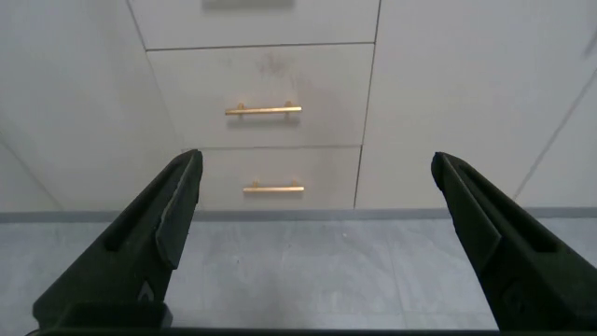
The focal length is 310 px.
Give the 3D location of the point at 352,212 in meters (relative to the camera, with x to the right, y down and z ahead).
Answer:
(0.164, 0.133, 0.920)

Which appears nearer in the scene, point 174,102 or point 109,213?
point 174,102

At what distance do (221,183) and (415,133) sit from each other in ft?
1.608

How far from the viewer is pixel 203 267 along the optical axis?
0.869 m

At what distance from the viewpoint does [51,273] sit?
2.884 feet

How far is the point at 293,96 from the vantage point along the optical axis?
23.99 inches

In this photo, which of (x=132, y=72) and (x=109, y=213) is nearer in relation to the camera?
(x=132, y=72)

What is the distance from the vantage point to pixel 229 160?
0.736 metres

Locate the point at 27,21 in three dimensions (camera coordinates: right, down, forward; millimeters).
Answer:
(-460, -249, 518)

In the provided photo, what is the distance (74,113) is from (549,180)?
1161mm

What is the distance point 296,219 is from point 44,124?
0.675 m

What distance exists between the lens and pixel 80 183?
0.822 meters

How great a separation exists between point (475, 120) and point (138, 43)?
684 mm

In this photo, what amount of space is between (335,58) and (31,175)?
841 mm

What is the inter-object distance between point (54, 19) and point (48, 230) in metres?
0.768

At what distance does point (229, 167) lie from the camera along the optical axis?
75.5cm

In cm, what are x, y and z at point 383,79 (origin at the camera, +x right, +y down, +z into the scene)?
(16.5, -16.9, 58.4)

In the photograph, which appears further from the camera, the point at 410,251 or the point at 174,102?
the point at 410,251

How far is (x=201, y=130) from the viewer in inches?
26.42

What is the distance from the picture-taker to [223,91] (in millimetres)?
602

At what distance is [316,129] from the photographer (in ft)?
2.190
